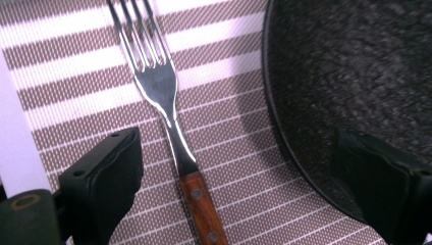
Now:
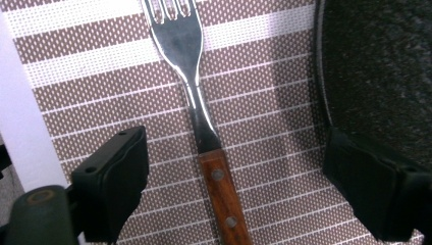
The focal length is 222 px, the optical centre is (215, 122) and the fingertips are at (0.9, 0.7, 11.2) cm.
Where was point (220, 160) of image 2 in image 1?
[198, 180]
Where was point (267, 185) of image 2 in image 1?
[243, 201]
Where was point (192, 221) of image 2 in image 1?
[177, 241]
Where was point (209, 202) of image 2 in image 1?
[192, 221]
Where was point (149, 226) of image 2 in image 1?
out of view
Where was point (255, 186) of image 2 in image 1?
[232, 203]
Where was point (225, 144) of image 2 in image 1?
[202, 167]
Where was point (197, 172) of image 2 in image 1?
[179, 194]
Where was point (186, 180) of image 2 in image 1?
[171, 202]
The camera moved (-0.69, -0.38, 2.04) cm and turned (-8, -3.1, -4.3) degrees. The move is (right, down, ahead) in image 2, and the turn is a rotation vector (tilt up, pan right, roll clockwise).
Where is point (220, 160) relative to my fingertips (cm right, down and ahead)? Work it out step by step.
In image 1: (198, 180)
Lens distortion: small
With the camera's turn undone = (198, 180) rotated by (8, 3.1, 4.3) degrees = (207, 147)
Shift in x = 207 - 220 = -13 px
Pixels from centre = 207 - 215 = -8 px
Depth = (focal length * move right - pixels from centre * move ahead) / shift = (222 * (-0.69) - (-8) * 2.04) / (-13) = (-153.18 - (-16.32)) / (-13) = -136.86 / (-13) = 10.5 cm
Right of the camera = (x - centre x) * depth / focal length = (220 - 215) * 10.5 / 222 = 0.2 cm
Down from the camera = (y - centre y) * depth / focal length = (160 - 122) * 10.5 / 222 = 1.8 cm
From the fingertips = (right, down, depth) - fingertips = (0.2, 1.8, 10.5) - (0.9, 0.7, 11.2) = (-0.7, 1.1, -0.7) cm
Between the fingers? yes
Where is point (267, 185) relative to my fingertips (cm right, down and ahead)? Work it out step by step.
In image 1: (243, 201)
Lens distortion: small
With the camera's turn undone = (243, 201) rotated by (8, 3.1, 4.3) degrees = (249, 170)
Shift in x = 249 - 267 = -18 px
Pixels from centre = 249 - 215 = 34 px
Depth = (focal length * move right - pixels from centre * move ahead) / shift = (222 * (-0.69) - 34 * 2.04) / (-18) = (-153.18 - 69.36) / (-18) = -222.54 / (-18) = 12.4 cm
Right of the camera = (x - centre x) * depth / focal length = (267 - 215) * 12.4 / 222 = 2.9 cm
Down from the camera = (y - centre y) * depth / focal length = (185 - 122) * 12.4 / 222 = 3.5 cm
From the fingertips = (right, down, depth) - fingertips = (2.9, 3.5, 12.4) - (0.9, 0.7, 11.2) = (2.0, 2.8, 1.2) cm
Between the fingers? no
